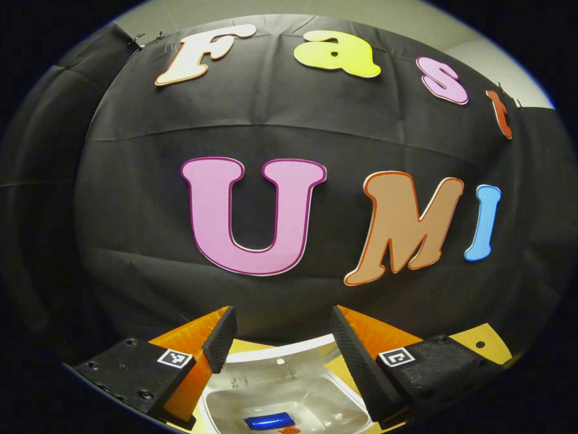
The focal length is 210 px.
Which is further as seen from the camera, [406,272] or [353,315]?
[406,272]

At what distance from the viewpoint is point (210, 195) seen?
0.397 m

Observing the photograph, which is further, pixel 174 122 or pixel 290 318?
pixel 290 318

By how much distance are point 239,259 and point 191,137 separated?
33.0cm

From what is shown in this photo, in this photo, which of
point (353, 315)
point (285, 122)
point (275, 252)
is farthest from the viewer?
point (275, 252)

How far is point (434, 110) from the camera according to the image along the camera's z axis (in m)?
0.334

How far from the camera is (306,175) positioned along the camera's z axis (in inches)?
14.73

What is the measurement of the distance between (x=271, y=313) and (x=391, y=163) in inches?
19.58

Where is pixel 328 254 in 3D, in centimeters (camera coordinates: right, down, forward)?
(8.6, 9.2, 42.0)

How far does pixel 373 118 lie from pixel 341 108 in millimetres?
75

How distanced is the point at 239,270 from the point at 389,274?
367 mm

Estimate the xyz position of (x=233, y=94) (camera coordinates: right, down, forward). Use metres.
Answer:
(-0.121, -0.308, 0.350)

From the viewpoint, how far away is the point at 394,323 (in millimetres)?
485

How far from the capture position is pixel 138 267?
42.1 cm

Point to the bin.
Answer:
(285, 402)

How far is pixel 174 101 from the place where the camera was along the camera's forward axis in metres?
0.351

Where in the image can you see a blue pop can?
[268,421]

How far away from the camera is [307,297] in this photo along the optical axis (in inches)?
17.73

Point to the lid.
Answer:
[285,355]

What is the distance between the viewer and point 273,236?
416mm
